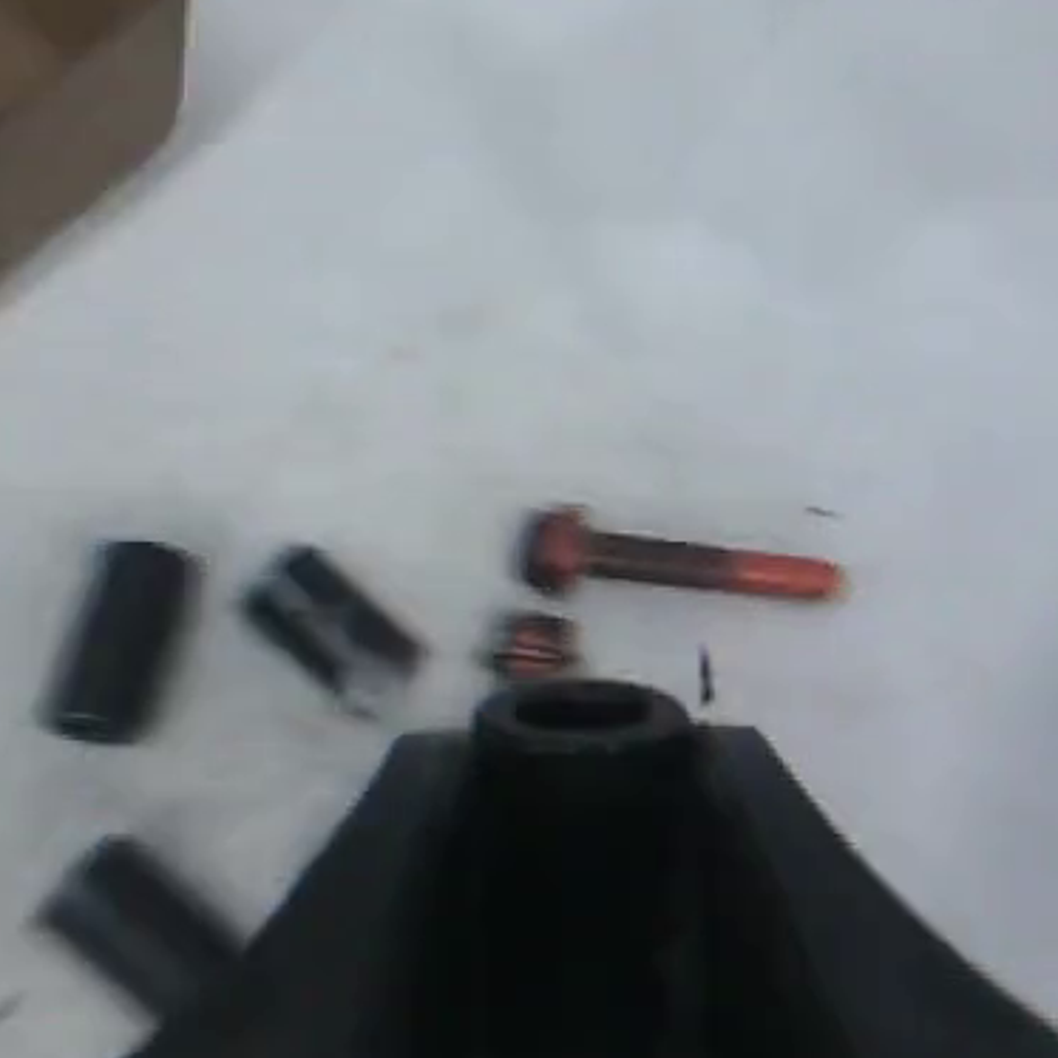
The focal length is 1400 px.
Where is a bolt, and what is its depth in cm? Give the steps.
Location: (565, 551)
Edges: (520, 550), (806, 557)
Size in the image = √((806 − 520)² + (557 − 550)²) = 286 px
Real size ≈ 6.0 cm
Distance from the camera = focal length × real size / size in the image = 1400 × 6.0 / 286 = 29.4 cm
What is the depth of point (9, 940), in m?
0.23
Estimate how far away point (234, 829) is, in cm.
24.7
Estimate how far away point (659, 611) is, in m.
0.28
